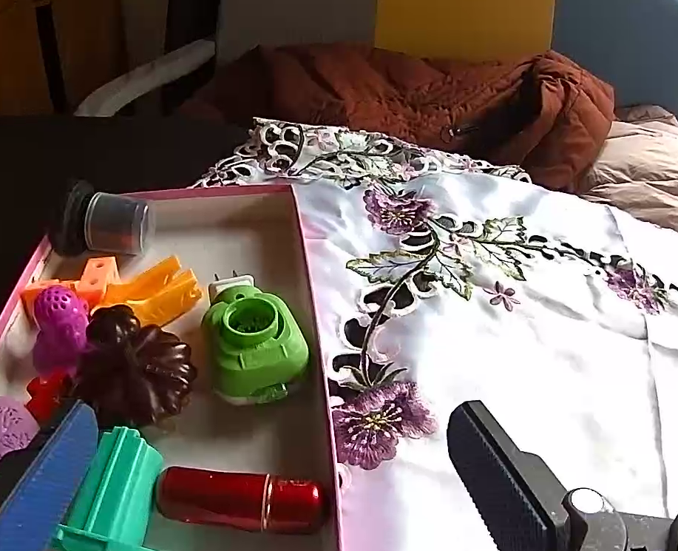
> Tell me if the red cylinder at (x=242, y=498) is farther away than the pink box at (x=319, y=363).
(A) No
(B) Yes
A
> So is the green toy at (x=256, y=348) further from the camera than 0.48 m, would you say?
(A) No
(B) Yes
A
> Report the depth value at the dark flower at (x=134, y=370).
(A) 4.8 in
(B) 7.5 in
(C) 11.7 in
B
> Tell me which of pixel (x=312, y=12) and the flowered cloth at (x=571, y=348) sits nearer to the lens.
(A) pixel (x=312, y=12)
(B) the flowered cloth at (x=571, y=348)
B
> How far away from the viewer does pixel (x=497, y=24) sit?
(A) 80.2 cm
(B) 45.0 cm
A
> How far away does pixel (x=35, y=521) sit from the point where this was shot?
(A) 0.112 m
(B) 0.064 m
B
